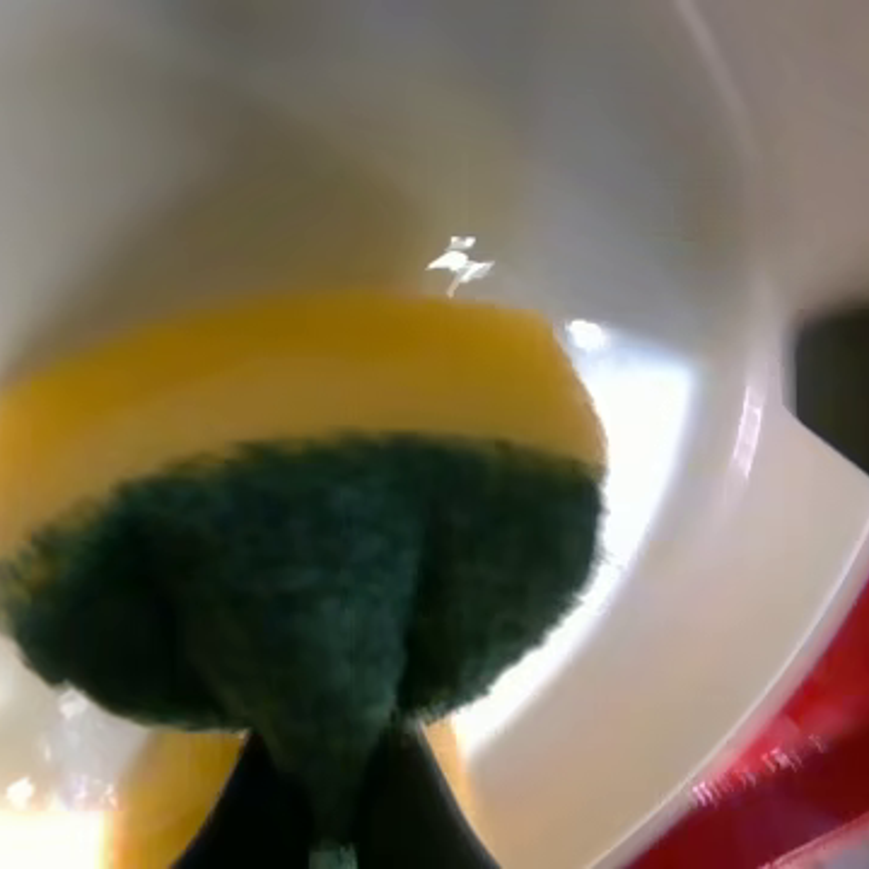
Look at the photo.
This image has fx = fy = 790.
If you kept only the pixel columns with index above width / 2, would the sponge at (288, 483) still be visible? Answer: no
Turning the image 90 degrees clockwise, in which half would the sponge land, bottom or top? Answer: top
